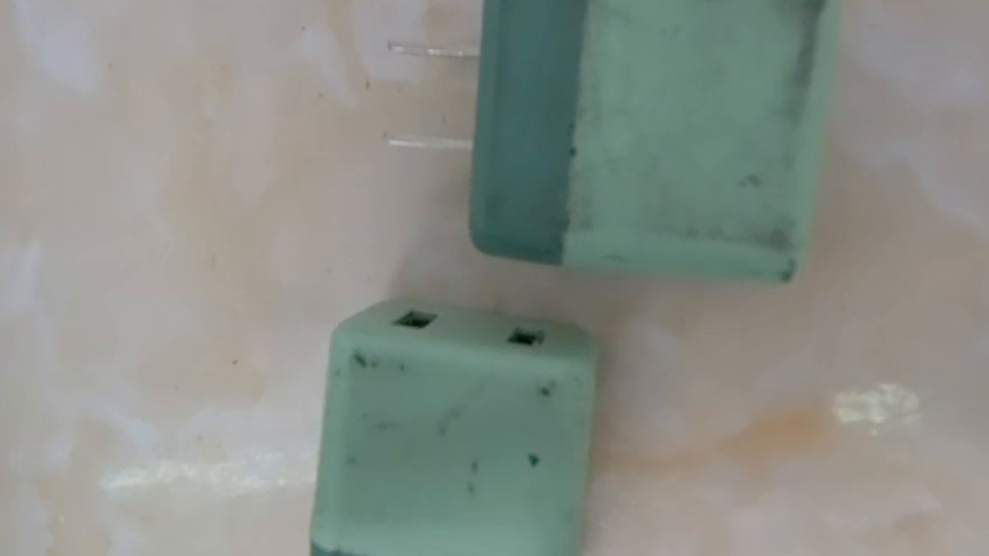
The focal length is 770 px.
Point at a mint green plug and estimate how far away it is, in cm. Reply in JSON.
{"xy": [464, 395], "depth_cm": 11.0}
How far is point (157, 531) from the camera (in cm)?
15.3
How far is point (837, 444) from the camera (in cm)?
12.6
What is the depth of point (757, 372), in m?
0.127
